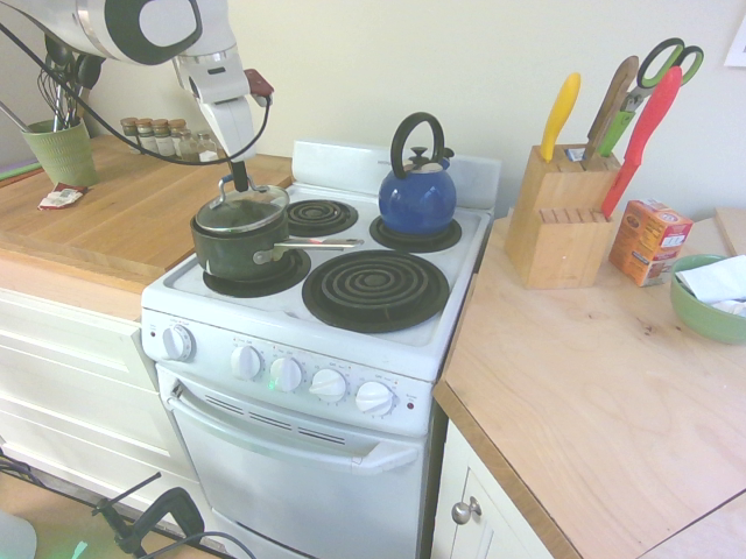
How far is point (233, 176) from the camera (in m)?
0.71
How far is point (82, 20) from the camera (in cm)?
47.6
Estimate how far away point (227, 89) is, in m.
0.56
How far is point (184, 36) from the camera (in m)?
0.51
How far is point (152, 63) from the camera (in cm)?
50.7
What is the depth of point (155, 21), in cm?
47.8
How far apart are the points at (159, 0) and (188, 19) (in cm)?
3.6
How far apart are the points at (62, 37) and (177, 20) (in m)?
0.15
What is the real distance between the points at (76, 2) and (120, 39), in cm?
6.1
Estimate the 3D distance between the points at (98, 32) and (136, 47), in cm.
3.9
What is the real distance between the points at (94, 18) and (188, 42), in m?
0.09
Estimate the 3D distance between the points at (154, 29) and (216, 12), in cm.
9.6
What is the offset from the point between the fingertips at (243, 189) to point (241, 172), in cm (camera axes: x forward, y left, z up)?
-3.2, -0.7, 1.9
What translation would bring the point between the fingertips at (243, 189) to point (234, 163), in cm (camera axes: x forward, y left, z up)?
-5.0, -0.2, 2.9
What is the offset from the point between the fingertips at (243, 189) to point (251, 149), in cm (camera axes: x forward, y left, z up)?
-13.9, -5.1, 2.5
